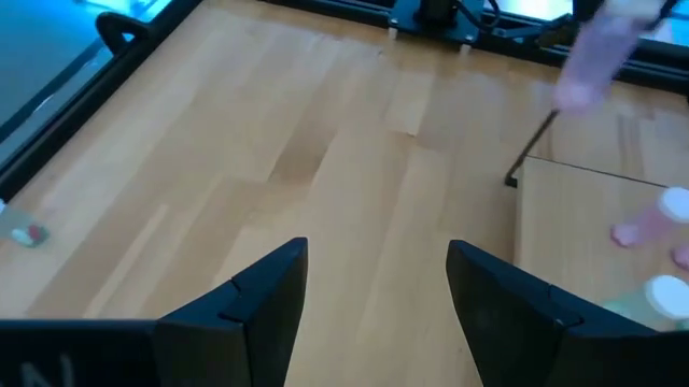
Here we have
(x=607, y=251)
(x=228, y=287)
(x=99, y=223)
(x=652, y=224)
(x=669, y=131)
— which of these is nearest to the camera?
(x=228, y=287)

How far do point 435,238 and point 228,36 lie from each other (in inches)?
16.30

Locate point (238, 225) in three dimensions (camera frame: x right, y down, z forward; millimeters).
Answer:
(-111, 29, 355)

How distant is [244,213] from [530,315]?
1.078 feet

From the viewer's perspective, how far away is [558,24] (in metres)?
0.444

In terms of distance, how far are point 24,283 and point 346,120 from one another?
36.2cm

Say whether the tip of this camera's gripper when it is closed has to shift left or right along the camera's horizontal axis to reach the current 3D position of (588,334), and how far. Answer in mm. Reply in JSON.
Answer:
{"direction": "right", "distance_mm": 28}

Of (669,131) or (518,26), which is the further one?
(518,26)

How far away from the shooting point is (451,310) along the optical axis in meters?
0.316

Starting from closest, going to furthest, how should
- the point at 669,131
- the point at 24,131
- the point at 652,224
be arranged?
the point at 652,224, the point at 24,131, the point at 669,131

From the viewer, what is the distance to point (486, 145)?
1.359 feet

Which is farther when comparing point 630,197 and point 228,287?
point 630,197

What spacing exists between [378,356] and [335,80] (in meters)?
0.341

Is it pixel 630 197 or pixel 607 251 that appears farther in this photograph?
pixel 630 197

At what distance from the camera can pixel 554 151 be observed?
1.354 ft

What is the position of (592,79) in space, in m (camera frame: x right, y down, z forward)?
(0.127, -0.061, 0.179)

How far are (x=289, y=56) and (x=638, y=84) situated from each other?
0.486m

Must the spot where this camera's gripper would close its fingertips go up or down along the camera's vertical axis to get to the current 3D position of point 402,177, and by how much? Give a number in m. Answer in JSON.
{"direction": "up", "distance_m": 0.040}

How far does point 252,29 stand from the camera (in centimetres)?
51.7

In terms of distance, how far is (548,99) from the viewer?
0.457 m

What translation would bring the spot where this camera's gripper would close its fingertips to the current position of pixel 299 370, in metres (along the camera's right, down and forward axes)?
(-0.050, 0.126, 0.179)

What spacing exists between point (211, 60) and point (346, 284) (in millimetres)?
364

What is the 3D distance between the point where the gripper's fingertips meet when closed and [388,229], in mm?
249

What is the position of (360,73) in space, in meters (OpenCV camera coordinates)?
(0.017, -0.167, 0.473)

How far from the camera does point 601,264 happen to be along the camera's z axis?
0.293 m

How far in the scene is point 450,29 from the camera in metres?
0.488

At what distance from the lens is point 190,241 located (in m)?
0.345
